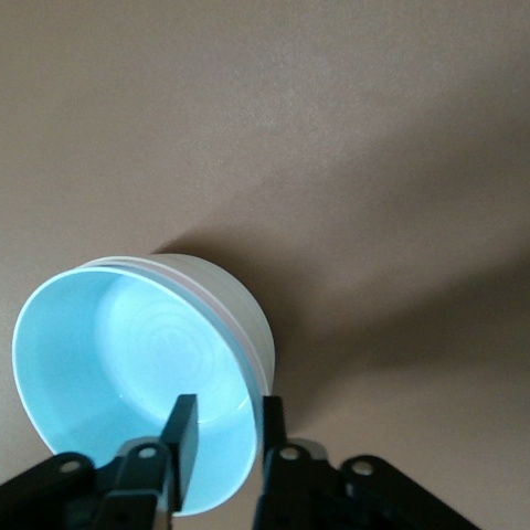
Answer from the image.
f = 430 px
Find a white bowl. Give the pixel, then the depth in centimeters. column 226, row 290, 18 centimetres
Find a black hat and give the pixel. I don't see the black hat anywhere in the frame.
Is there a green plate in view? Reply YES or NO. NO
